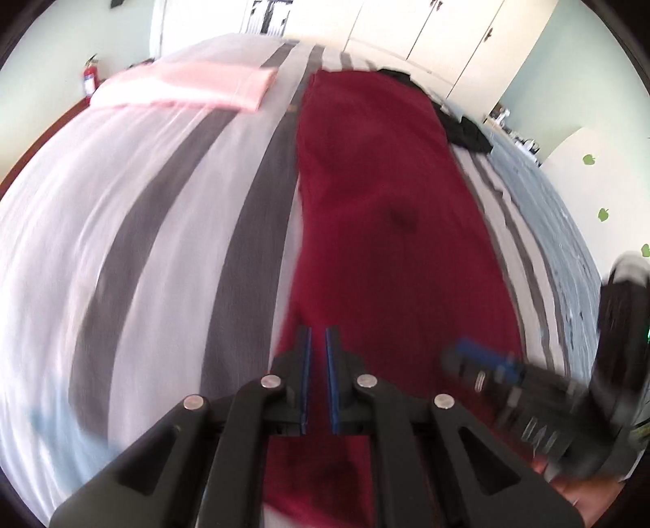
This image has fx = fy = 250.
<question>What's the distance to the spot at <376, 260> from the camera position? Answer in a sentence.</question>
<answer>The estimated depth of the spot at <376, 260> from the camera is 7.5 in.</answer>
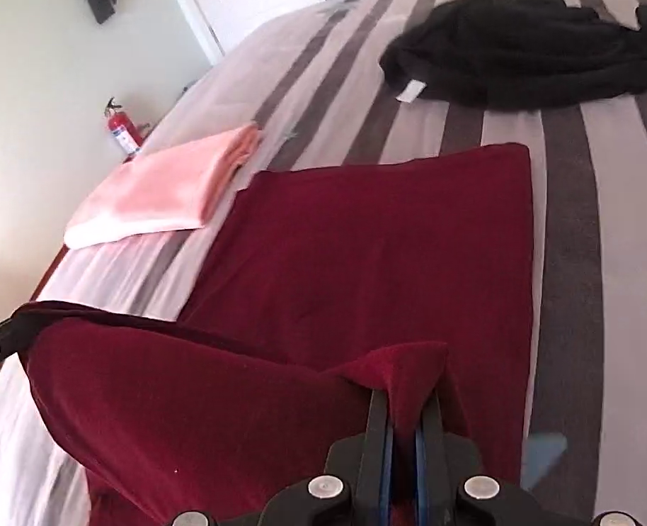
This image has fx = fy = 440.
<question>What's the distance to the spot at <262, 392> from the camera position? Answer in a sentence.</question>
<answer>The estimated depth of the spot at <262, 392> from the camera is 6.0 in.</answer>
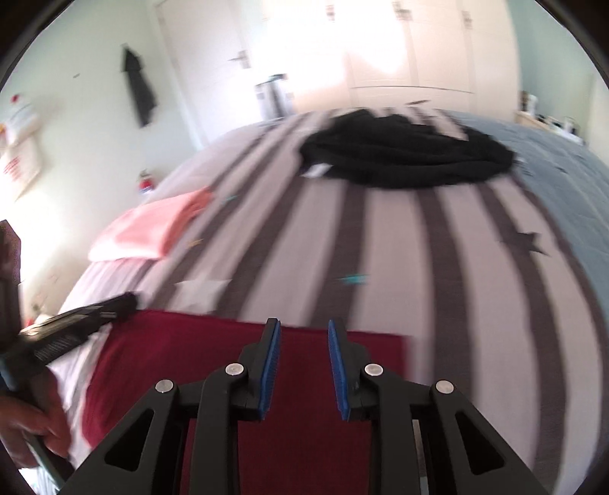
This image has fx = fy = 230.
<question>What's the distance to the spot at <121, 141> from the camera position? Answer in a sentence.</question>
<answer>The estimated depth of the spot at <121, 141> from the camera is 49.9 in.</answer>
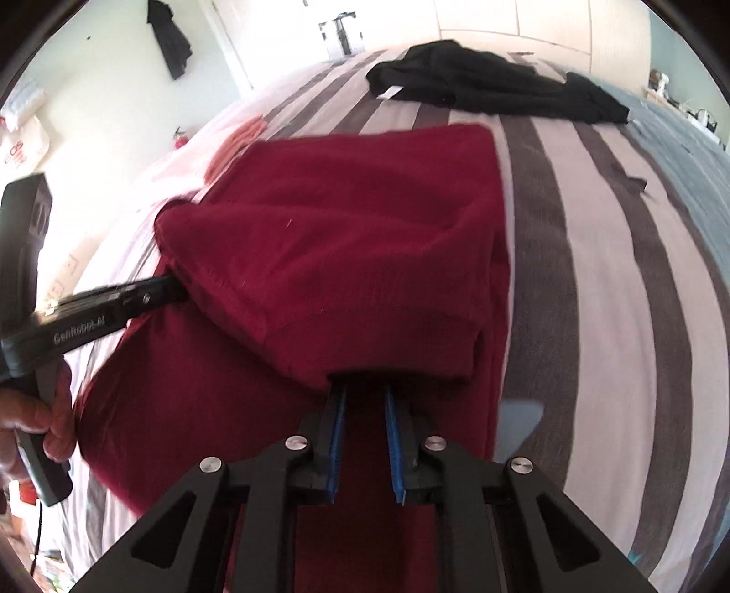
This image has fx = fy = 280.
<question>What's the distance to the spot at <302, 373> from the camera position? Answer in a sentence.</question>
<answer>The estimated depth of the spot at <302, 373> from the camera is 4.4 in.</answer>
